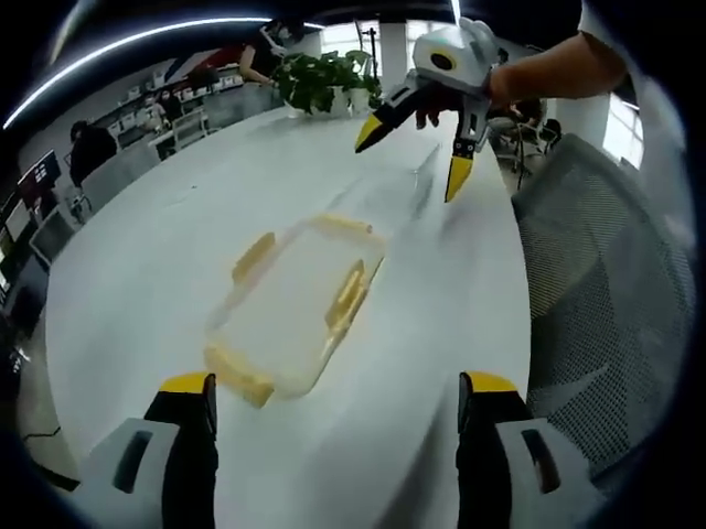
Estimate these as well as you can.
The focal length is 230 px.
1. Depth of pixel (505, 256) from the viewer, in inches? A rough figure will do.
8
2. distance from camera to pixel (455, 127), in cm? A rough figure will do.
63
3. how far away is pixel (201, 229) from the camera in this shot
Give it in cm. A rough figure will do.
28
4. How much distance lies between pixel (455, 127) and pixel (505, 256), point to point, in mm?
650
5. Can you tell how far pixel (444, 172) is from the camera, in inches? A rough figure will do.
14
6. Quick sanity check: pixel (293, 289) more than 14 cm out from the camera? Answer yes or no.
yes
